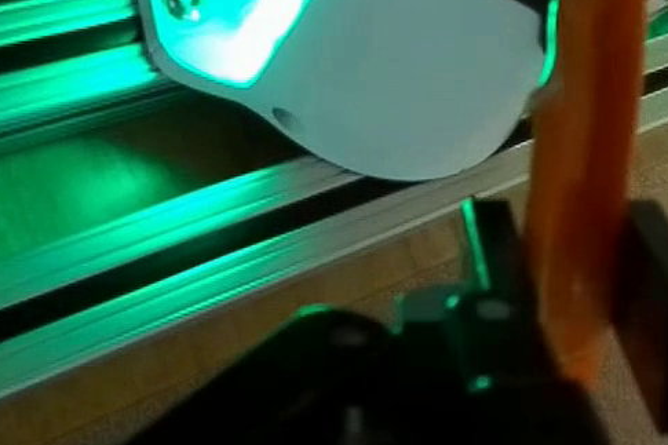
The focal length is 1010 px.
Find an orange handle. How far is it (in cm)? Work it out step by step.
Pixel: (583, 120)
Edges: (534, 125), (634, 137)
Apparent span = sqrt((634 - 534)**2 + (137 - 125)**2) = 101 px
Actual span ~ 1.5 cm
Depth = focal length * actual span / apparent span = 1010 * 1.5 / 101 = 15.0 cm
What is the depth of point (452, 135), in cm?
34.0
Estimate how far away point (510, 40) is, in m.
0.286
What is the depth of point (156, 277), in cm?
30.8
